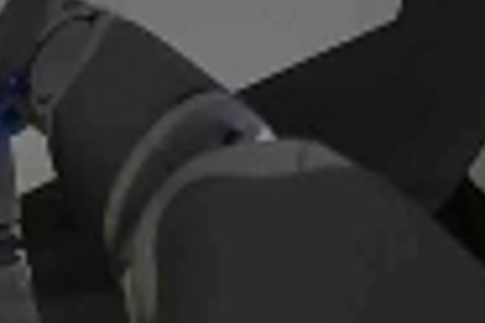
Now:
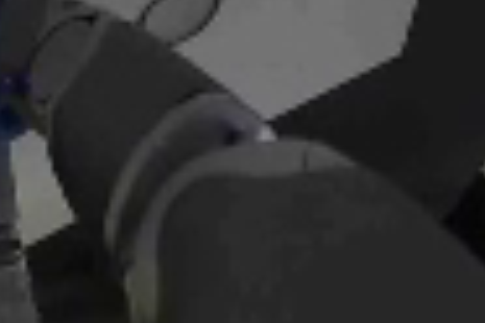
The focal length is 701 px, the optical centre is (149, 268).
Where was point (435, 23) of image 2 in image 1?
out of view
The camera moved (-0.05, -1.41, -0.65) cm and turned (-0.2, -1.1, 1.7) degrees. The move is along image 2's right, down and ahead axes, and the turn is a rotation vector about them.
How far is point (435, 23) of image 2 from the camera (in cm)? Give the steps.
Match in image 1: out of view, so can't triangulate
Depth ~ 25.2 cm
